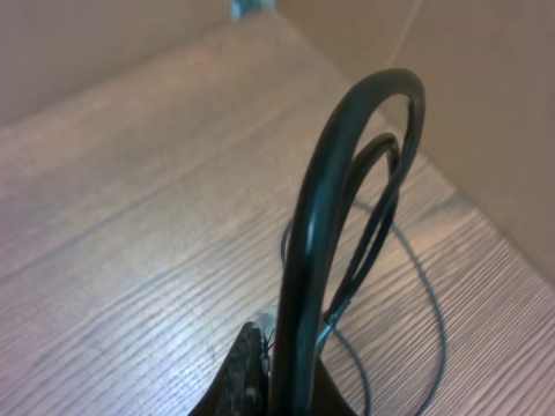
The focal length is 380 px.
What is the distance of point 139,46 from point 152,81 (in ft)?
0.150

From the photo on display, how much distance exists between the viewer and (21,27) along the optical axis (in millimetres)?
369

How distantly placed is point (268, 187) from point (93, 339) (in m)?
0.233

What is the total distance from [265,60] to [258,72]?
22mm

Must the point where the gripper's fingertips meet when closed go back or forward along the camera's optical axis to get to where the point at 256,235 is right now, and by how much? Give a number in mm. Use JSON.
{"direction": "forward", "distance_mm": 313}

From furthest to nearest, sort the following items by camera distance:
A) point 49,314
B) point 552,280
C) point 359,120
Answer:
1. point 552,280
2. point 49,314
3. point 359,120

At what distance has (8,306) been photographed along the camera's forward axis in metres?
0.362

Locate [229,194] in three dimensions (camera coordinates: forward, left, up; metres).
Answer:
(0.424, 0.054, 0.015)

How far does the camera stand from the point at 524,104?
32.0 centimetres

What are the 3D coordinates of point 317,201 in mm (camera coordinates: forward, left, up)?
(63, -7, 1)

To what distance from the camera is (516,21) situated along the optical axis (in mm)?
290

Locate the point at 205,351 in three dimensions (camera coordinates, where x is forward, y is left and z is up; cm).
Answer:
(35.8, 6.9, -13.7)

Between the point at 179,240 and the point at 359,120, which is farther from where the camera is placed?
the point at 179,240

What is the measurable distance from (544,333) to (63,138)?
1.879 feet

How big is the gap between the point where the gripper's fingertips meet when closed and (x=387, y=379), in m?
0.313

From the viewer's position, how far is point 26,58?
0.396 meters

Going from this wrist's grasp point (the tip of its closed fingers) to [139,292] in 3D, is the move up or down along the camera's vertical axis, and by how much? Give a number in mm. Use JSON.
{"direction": "down", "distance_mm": 50}

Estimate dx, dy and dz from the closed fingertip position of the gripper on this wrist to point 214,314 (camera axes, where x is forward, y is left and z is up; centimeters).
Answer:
(27.7, 6.3, -7.1)

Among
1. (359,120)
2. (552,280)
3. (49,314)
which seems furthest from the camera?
(552,280)

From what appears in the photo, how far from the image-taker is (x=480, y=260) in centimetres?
41.2

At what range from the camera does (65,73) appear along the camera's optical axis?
437 mm

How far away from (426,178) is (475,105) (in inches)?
4.33

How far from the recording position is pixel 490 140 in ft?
1.206

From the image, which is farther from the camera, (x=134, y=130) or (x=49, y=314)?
(x=134, y=130)

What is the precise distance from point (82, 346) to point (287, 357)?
0.360 m

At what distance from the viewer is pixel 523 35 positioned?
0.291m

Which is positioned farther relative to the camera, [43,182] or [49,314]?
[43,182]
